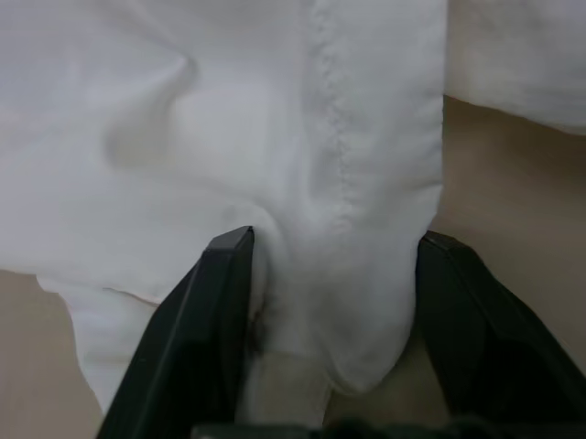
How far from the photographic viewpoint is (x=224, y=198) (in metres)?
0.107

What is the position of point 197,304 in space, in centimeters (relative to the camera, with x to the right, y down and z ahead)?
(-1.7, 1.5, 6.5)

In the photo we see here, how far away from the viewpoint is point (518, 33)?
0.067 m

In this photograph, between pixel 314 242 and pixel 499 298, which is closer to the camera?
pixel 499 298

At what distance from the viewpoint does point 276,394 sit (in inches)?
3.39

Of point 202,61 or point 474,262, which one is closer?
point 474,262

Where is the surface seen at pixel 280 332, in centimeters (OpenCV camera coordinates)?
(-0.3, 2.8, 9.0)

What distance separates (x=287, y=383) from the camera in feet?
0.284

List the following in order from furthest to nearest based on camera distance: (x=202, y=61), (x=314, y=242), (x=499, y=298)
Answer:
(x=202, y=61)
(x=314, y=242)
(x=499, y=298)

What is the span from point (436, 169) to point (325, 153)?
0.98 inches

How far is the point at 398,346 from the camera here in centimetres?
8.4

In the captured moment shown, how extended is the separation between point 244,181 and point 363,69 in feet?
0.159

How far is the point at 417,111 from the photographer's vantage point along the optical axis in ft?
0.242

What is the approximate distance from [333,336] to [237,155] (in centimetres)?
6.1

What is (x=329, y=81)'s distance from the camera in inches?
3.03

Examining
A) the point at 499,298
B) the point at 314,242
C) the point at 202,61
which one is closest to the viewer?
the point at 499,298

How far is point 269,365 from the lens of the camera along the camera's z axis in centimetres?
8.8

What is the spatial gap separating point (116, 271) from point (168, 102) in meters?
0.060

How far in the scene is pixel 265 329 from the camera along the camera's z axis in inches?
3.59

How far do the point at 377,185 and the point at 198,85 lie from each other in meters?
0.077

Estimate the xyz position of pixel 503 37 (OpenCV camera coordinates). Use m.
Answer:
(0.041, -0.036, 0.069)

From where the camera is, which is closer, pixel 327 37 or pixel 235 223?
pixel 327 37
